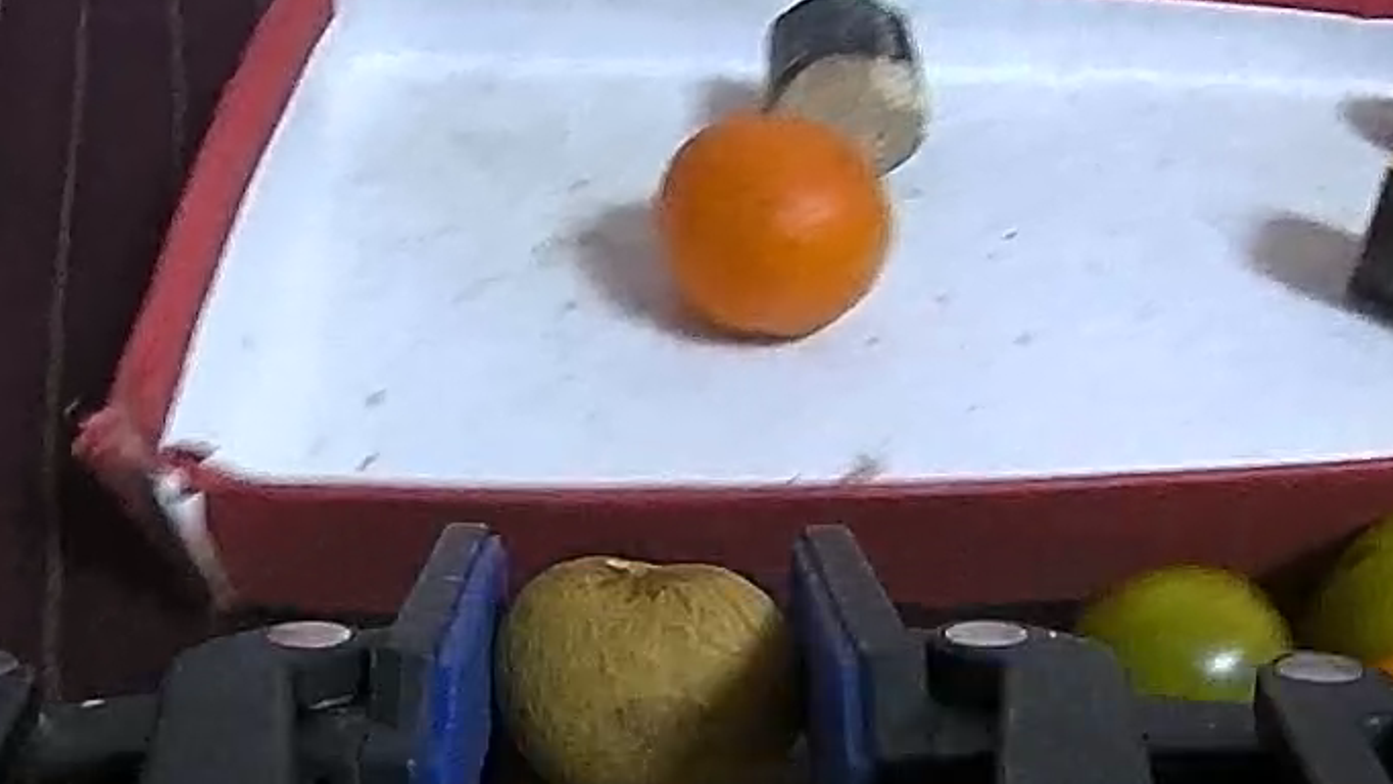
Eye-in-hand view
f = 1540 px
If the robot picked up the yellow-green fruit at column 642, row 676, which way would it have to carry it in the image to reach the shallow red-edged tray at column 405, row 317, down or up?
up
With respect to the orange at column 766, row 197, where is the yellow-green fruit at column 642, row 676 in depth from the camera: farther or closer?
closer
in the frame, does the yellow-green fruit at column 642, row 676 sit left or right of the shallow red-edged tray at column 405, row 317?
right
